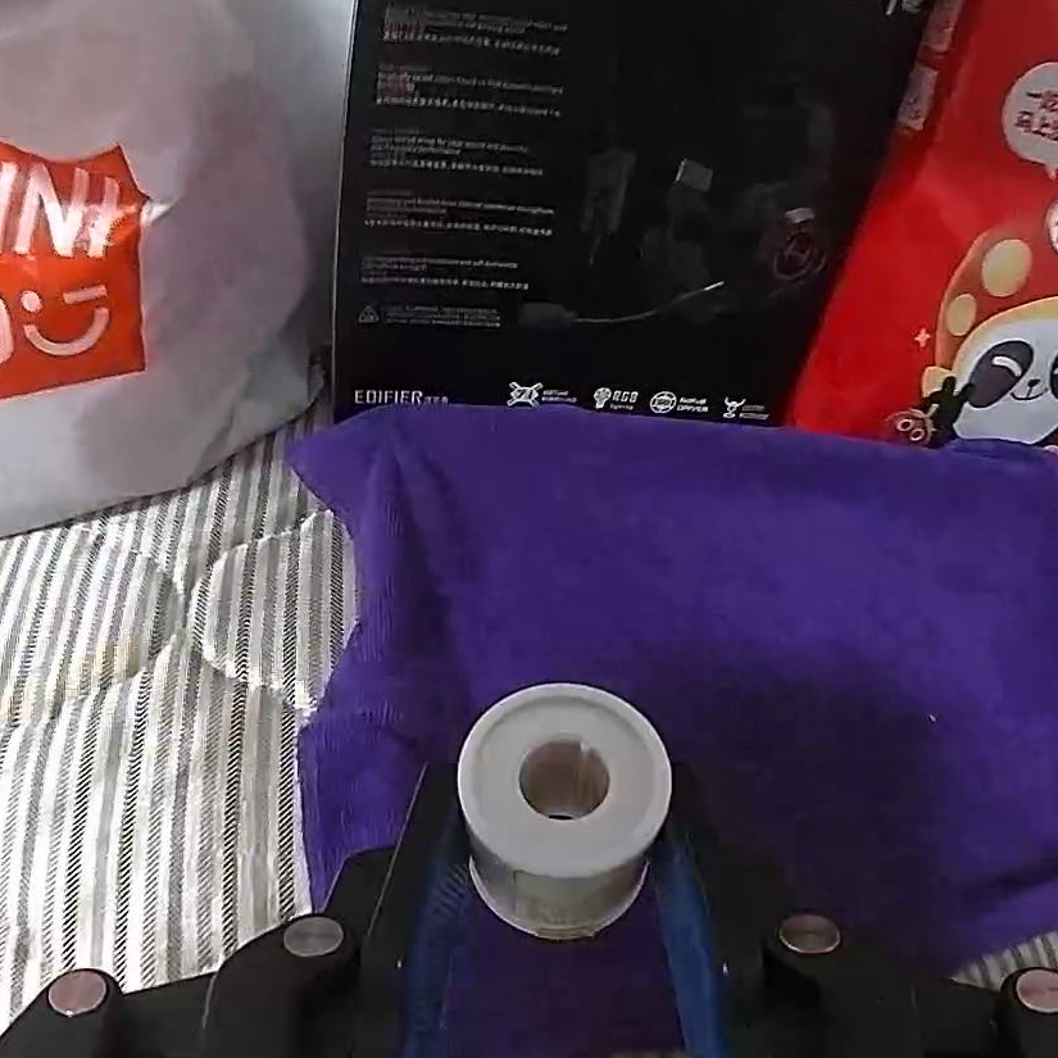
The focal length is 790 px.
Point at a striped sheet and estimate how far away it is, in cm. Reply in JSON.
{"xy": [45, 734], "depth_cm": 20.6}
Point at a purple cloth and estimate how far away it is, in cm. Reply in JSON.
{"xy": [915, 681], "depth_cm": 27.5}
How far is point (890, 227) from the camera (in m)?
0.281
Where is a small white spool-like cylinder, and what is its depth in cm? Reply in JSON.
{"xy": [566, 768], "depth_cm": 10.6}
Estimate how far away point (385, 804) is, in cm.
17.6
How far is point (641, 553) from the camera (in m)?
0.295
